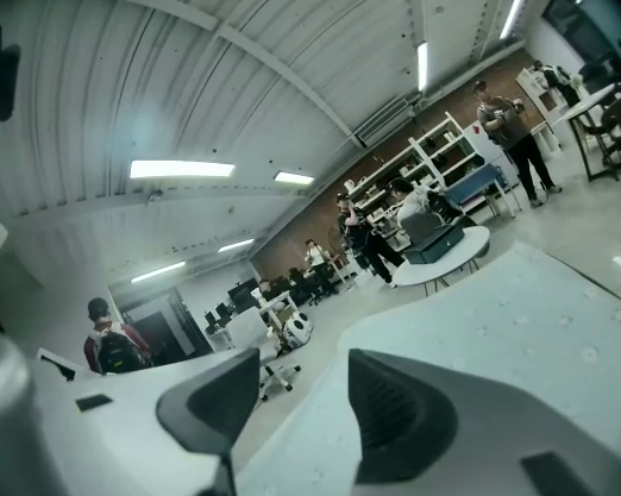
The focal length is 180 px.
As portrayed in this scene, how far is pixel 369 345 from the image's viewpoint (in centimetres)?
46.7

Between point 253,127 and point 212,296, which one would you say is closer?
point 253,127

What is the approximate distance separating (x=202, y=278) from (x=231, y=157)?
4.102 metres

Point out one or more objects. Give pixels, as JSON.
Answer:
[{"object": "tablecloth", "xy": [531, 316]}]

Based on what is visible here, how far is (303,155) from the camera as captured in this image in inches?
136.37

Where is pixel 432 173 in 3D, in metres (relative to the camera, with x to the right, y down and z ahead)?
(2.497, -1.561, 3.190)

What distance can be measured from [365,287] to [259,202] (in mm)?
3092

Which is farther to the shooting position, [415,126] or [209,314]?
[209,314]

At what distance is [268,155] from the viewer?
2.838 m

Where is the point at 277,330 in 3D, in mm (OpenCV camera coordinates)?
(-527, 1339, 2708)

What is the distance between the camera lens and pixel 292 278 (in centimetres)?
474.4

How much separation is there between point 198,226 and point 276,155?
7.070 feet

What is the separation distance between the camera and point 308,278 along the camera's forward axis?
4.914 meters

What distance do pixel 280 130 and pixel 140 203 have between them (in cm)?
220.0

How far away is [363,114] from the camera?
10.390 ft

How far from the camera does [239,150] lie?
2.334 metres

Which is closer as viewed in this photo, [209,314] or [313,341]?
[313,341]

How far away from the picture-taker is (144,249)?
262.9 centimetres
